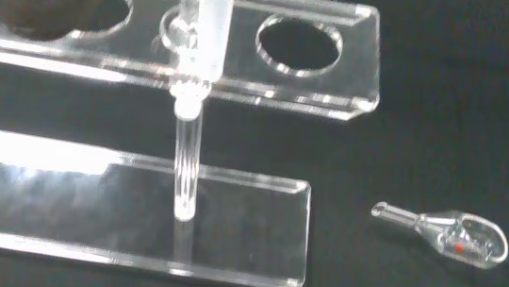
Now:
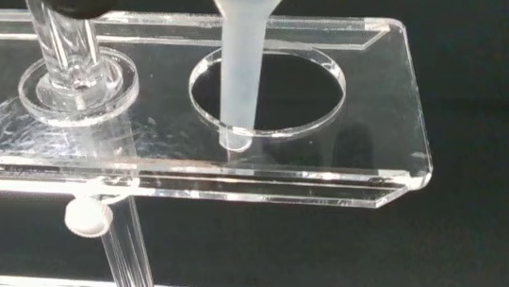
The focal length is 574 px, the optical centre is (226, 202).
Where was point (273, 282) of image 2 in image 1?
[265, 171]
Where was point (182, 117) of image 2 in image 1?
[251, 55]
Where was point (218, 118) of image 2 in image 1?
[272, 57]
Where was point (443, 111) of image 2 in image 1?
[404, 60]
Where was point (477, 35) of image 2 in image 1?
[439, 3]
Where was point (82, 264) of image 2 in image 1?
[129, 143]
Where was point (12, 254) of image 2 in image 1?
[76, 129]
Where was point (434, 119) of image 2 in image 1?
[396, 65]
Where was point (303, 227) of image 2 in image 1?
[290, 135]
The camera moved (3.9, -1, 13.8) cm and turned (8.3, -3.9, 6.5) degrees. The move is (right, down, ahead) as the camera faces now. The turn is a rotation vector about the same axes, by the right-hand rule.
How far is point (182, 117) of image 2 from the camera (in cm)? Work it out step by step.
In image 1: (251, 55)
Lens distortion: small
With the camera's turn undone = (251, 55) rotated by (-8.3, 3.9, -6.5) degrees = (277, 136)
Parallax in x = 277 - 182 = 95 px
Pixels from centre = 277 - 226 = 51 px
Depth = (focal length * move right - pixels from centre * move ahead) / parallax = (574 * 3.9 - 51 * 13.8) / 95 = (2238.6 - 703.8) / 95 = 1534.8 / 95 = 16.2 cm
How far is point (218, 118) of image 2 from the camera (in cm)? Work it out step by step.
In image 1: (272, 57)
Lens distortion: small
With the camera's turn undone = (272, 57) rotated by (-8.3, 3.9, -6.5) degrees = (298, 136)
Parallax in x = 298 - 218 = 80 px
Pixels from centre = 298 - 226 = 72 px
Depth = (focal length * move right - pixels from centre * move ahead) / parallax = (574 * 3.9 - 72 * 13.8) / 80 = (2238.6 - 993.6) / 80 = 1245 / 80 = 15.6 cm
